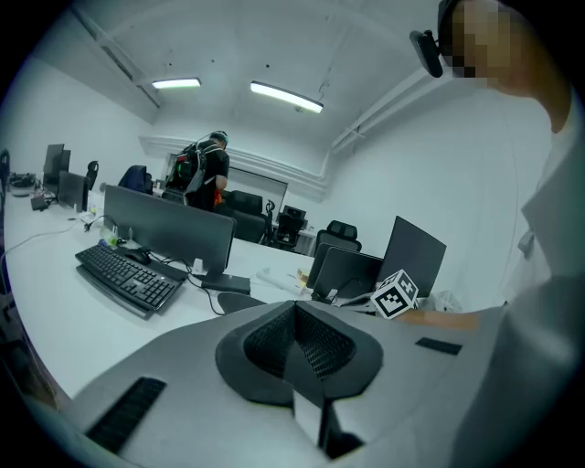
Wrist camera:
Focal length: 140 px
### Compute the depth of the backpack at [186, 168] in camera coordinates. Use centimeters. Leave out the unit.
96.9

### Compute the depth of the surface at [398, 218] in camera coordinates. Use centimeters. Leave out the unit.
48.7

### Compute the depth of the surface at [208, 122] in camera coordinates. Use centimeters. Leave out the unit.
252.0

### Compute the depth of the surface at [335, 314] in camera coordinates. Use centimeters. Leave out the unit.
8.3

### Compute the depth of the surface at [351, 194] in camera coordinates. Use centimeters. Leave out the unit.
243.7

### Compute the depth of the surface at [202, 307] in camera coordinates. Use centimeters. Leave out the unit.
34.4

